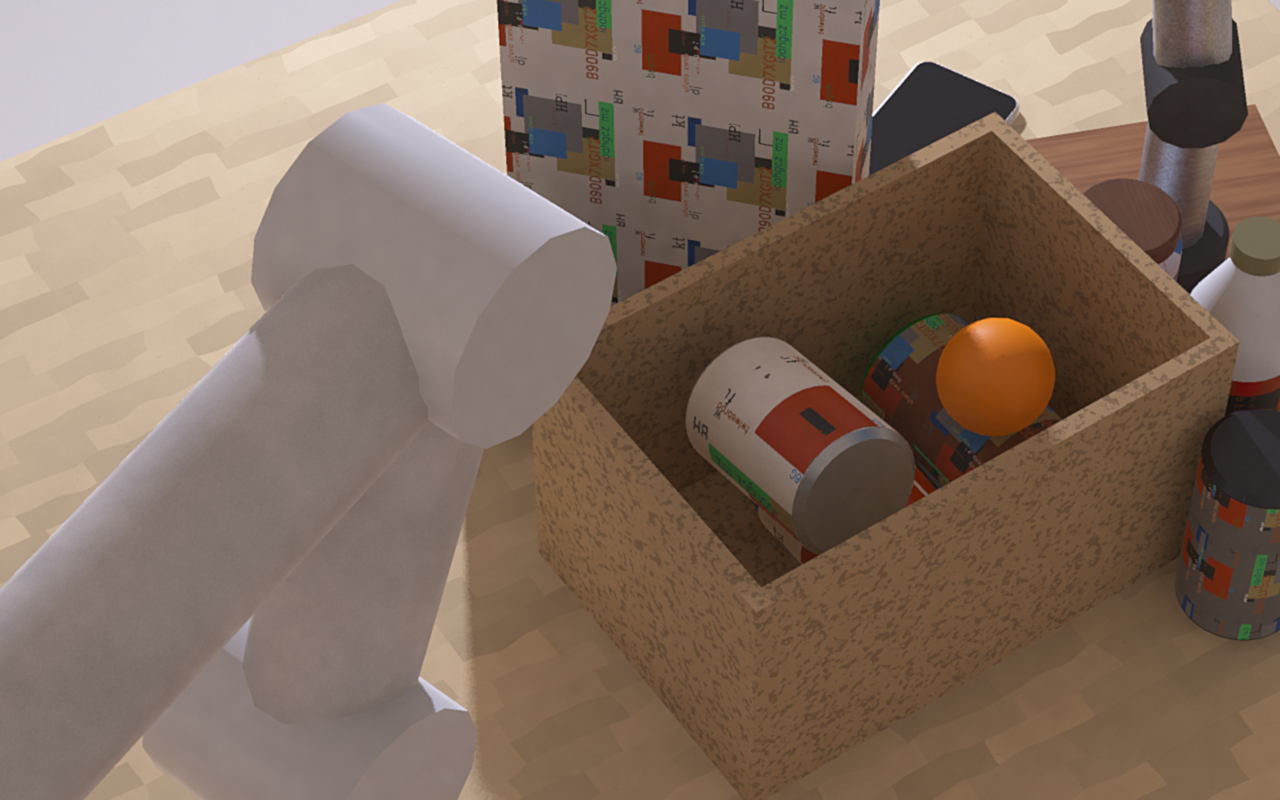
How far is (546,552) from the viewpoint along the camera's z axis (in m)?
1.732

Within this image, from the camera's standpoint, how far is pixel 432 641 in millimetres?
1706

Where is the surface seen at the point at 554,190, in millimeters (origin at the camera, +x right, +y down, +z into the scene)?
(-48, -117, 1775)

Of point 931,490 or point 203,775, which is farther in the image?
point 931,490

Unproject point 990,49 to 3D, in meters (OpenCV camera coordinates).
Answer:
(0.220, -0.220, 1.996)

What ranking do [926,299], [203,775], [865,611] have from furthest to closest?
[926,299]
[865,611]
[203,775]

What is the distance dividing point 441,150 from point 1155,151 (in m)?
0.612

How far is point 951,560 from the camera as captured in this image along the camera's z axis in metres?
1.586

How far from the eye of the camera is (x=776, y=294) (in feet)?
5.556

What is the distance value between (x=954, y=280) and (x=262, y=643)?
55.6 centimetres

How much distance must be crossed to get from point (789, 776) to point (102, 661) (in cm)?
52.9

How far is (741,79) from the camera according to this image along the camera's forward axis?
5.491 feet

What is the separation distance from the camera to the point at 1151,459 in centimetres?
164.1

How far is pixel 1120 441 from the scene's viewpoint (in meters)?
1.608

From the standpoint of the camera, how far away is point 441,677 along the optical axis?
1691 millimetres

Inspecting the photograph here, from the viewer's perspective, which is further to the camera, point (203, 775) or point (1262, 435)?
point (1262, 435)

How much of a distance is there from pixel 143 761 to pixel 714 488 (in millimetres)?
348

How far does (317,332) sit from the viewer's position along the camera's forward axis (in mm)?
1258

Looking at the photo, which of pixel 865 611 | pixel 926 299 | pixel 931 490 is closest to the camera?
pixel 865 611

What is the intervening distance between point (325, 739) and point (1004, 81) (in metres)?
0.780

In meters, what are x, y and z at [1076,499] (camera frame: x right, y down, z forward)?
(0.222, 0.051, 1.622)

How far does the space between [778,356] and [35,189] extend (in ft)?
1.750
